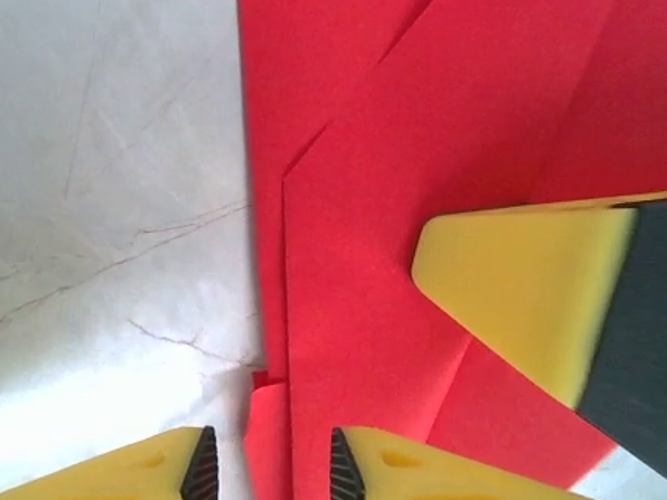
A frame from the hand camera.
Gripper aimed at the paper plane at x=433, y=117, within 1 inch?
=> Nope
